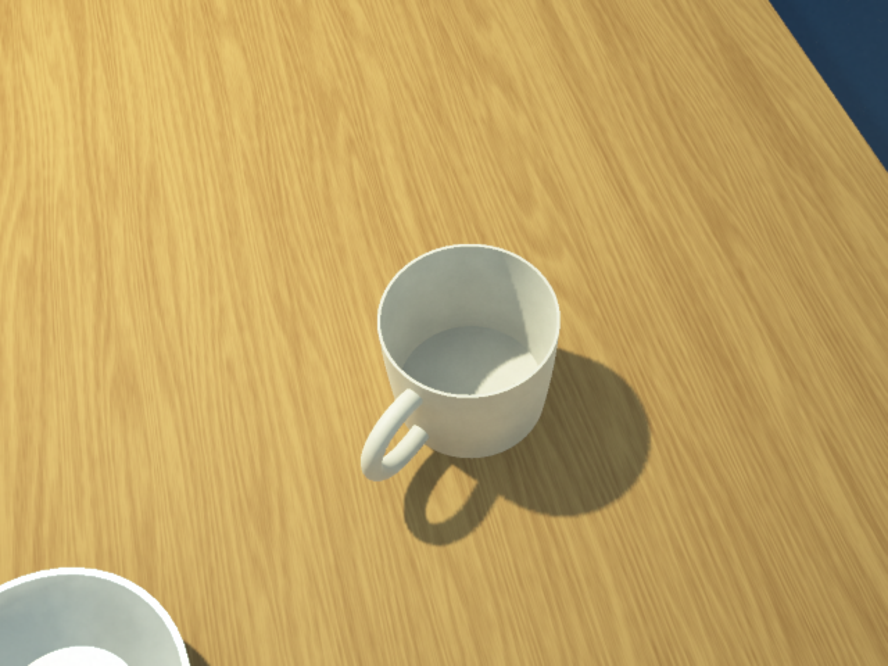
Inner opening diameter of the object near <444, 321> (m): 0.08 metres
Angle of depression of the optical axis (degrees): 58°
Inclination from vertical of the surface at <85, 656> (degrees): 90°
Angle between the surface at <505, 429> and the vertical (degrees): 3°
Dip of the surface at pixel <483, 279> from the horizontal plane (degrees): 88°
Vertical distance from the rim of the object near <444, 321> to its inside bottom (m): 0.07 metres
